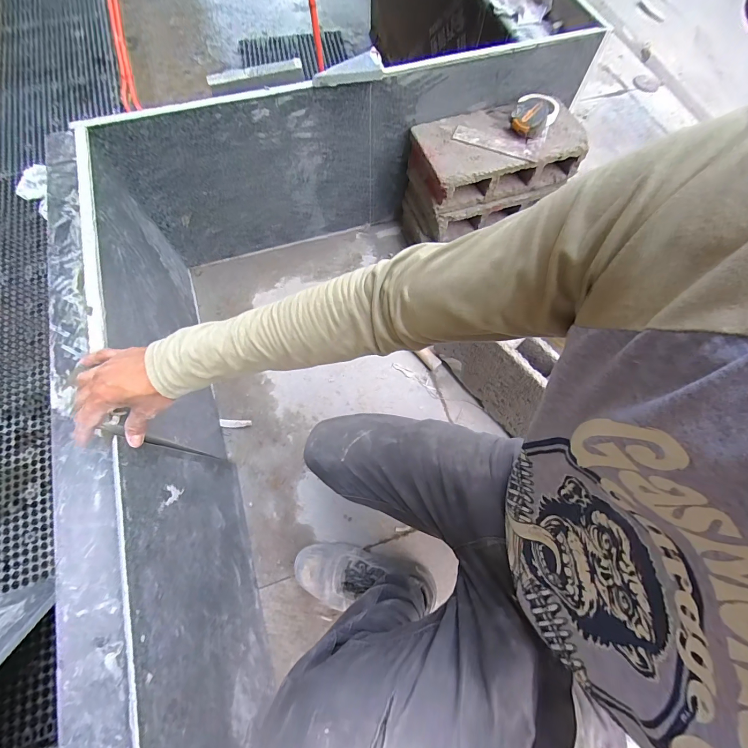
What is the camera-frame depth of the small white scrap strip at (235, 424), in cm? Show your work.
Edge pixels: (219, 423), (252, 425)
Actual size parallel to the image plane ≈ 8.0 cm
Size in the image = √((252 − 219)² + (425 − 423)²) = 33 px
Focal length ≈ 340 px
Distance from the camera = focal length × actual size ÷ size in the image = 340 × 8.0 ÷ 33 = 82.4 cm
